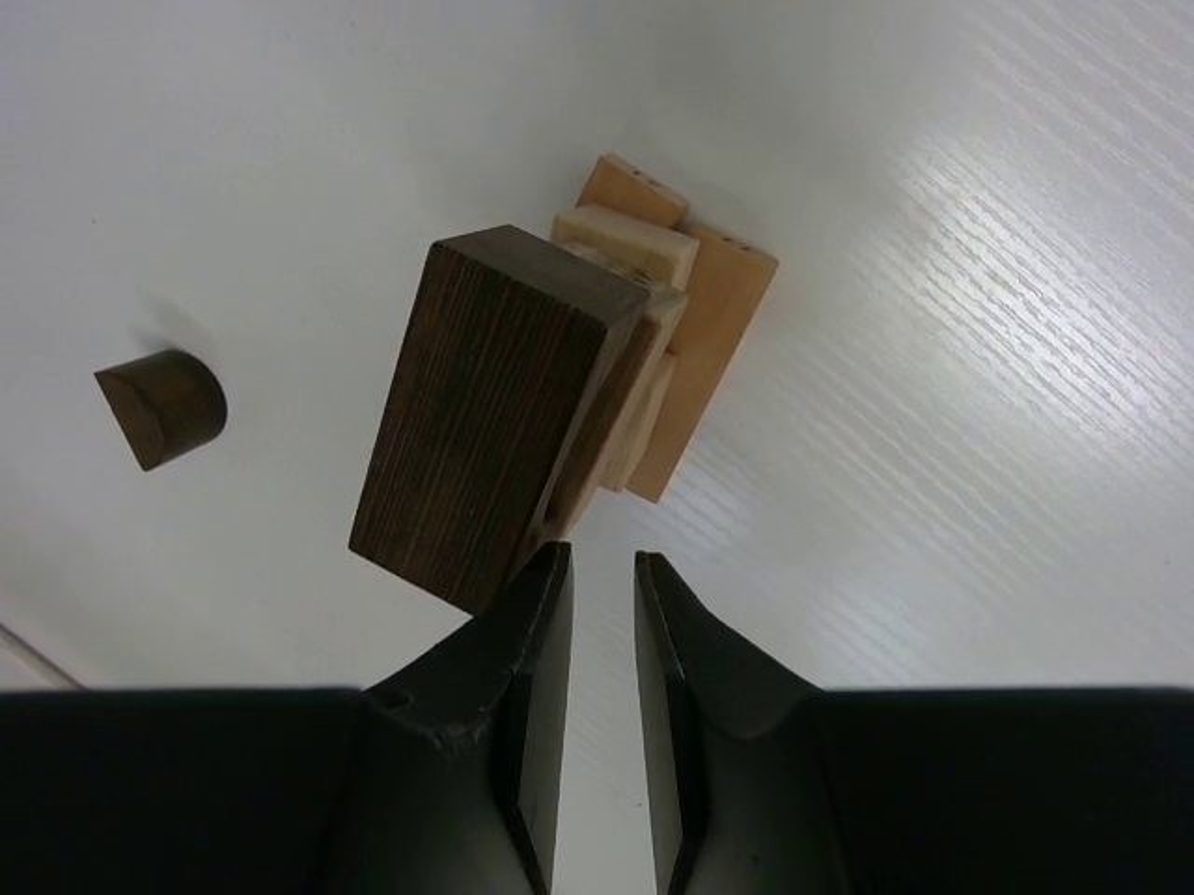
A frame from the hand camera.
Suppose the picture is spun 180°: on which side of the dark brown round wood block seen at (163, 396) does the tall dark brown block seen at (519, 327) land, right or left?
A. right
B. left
B

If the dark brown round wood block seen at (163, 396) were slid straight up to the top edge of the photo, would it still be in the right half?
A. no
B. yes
A

